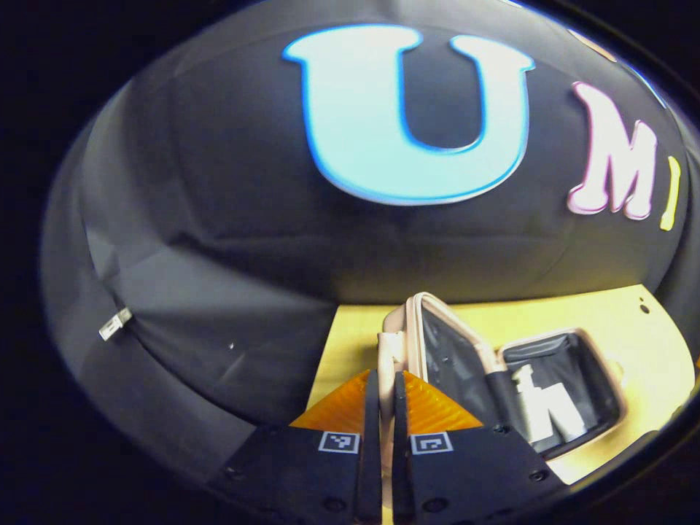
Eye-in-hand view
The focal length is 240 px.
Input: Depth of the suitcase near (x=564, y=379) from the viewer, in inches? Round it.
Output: Roughly 10 in
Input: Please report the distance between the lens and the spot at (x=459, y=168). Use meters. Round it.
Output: Roughly 0.24 m
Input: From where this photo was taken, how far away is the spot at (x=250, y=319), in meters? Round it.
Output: Roughly 0.50 m
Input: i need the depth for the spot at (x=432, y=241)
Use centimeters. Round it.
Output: Roughly 34 cm
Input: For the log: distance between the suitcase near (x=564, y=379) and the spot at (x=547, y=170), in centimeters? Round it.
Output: Roughly 44 cm
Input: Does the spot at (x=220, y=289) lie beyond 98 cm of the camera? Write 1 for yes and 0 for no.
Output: 0
